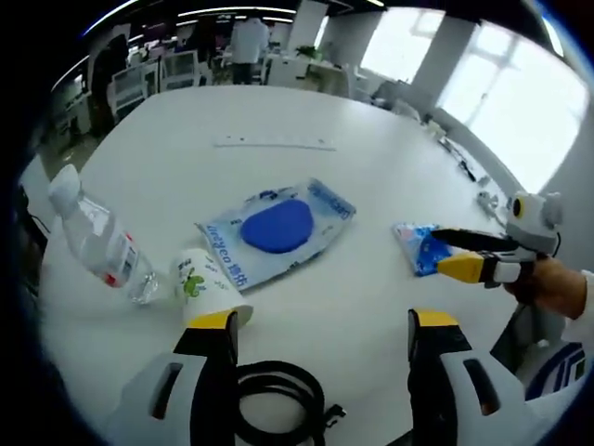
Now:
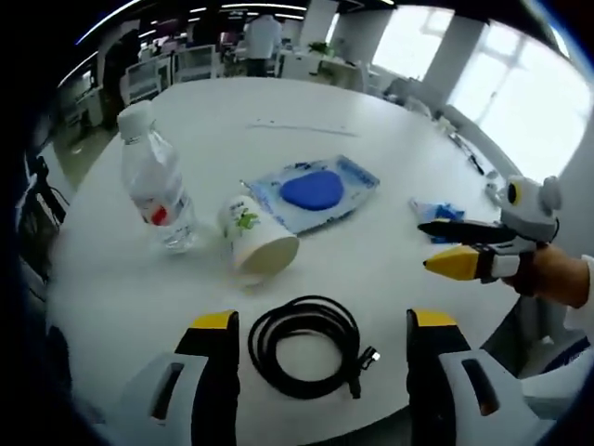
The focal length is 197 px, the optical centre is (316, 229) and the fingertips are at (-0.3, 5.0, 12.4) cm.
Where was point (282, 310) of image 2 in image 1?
[245, 369]
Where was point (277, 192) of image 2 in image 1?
[238, 232]
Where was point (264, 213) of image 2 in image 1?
[215, 269]
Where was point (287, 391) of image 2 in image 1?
[254, 442]
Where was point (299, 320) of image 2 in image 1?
[263, 378]
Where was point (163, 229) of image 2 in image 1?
[119, 290]
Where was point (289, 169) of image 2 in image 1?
[252, 201]
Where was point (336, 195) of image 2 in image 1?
[304, 231]
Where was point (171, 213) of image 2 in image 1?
[119, 278]
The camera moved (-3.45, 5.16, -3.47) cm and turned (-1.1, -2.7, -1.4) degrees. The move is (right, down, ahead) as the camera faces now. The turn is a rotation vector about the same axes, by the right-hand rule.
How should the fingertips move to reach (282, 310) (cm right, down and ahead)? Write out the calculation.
Match in image 1: (245, 369)
Lens distortion: too large to triangulate
Depth ≈ 19.0 cm
Right of the camera ≈ -3.5 cm
Down from the camera ≈ 8.4 cm
From the fingertips = (right, down, depth) − fingertips = (-3.5, 8.4, 19.0) − (-0.3, 5.0, 12.4) = (-3.2, 3.4, 6.6) cm
If I closed now, would that point be between the fingertips? no
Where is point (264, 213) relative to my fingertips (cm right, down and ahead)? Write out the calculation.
Match in image 1: (215, 269)
Lens distortion: too large to triangulate
Depth ≈ 20.0 cm
Right of the camera = (x − centre x) × depth ÷ focal length = (264 − 316) × 20.0 ÷ 197 = -5.3 cm
Down from the camera = (y − centre y) × depth ÷ focal length = (213 − 229) × 20.0 ÷ 197 = -1.6 cm
From the fingertips = (right, down, depth) − fingertips = (-5.3, -1.6, 20.0) − (-0.3, 5.0, 12.4) = (-5.0, -6.6, 7.6) cm
If I closed now, would that point be between the fingertips? no
